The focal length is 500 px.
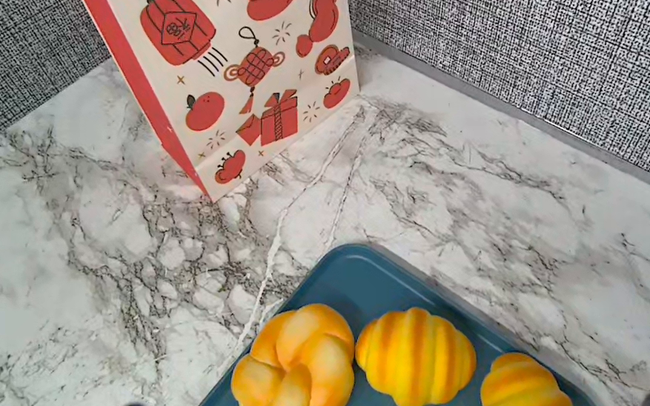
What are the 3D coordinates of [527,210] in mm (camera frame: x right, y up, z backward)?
(206, -6, -480)

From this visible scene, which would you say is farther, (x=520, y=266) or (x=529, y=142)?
(x=529, y=142)

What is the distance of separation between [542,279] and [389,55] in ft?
1.12

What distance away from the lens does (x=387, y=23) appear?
0.65 meters

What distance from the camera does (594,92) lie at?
49.4cm

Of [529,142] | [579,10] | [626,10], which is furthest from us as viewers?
[529,142]

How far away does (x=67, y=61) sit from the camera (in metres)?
0.68

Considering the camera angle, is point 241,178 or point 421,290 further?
point 241,178

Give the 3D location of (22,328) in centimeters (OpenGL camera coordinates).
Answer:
(-26.1, -10.0, -49.8)

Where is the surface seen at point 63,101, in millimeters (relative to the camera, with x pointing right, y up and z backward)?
(-310, 119, -649)

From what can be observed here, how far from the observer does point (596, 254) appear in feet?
1.46

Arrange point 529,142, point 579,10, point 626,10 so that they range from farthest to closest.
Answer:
point 529,142
point 579,10
point 626,10

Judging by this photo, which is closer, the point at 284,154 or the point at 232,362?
the point at 232,362

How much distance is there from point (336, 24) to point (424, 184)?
18.0 cm

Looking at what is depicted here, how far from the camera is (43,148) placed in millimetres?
619

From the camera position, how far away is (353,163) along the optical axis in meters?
0.54

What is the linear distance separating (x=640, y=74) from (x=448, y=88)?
212mm

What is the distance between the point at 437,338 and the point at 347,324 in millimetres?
78

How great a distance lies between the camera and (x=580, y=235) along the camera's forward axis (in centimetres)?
45.7

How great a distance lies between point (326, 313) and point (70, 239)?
287 mm

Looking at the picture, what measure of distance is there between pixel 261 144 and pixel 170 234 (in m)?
0.12

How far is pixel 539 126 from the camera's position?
21.57 inches

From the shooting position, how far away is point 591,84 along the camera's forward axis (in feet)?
1.61
